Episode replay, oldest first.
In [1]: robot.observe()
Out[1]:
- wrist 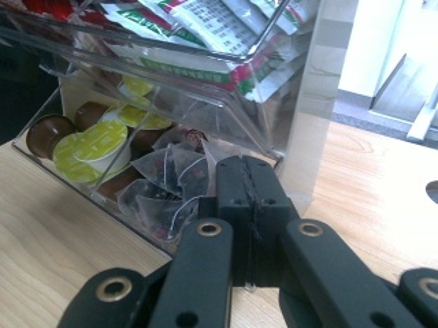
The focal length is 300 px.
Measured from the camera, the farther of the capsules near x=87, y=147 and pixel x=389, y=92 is pixel x=389, y=92.
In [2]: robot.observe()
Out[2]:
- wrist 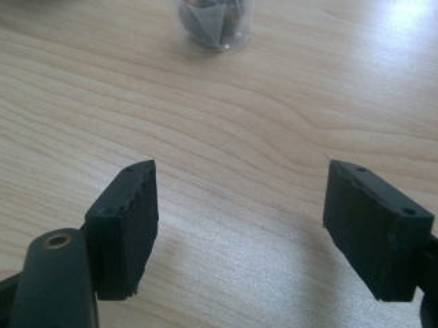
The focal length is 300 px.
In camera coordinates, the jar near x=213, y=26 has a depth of 16.4 cm.
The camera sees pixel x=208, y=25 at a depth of 16.3 cm.
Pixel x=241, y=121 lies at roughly 14.9 cm from the camera.
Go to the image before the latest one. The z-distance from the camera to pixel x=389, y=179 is 35.0 cm.
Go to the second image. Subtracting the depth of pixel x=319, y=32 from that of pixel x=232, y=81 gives -2.5 cm.
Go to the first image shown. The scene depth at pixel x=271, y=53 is 15.1 cm.
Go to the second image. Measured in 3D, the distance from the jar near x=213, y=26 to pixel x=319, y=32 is 7.3 cm.
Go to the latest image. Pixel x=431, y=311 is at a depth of 6.3 cm.
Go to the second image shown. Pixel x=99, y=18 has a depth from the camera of 21.2 cm.
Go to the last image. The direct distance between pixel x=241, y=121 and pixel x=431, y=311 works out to 10.6 cm.
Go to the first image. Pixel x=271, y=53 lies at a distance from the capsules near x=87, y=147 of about 19.1 cm.
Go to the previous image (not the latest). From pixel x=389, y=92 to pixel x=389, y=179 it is 171.6 cm.
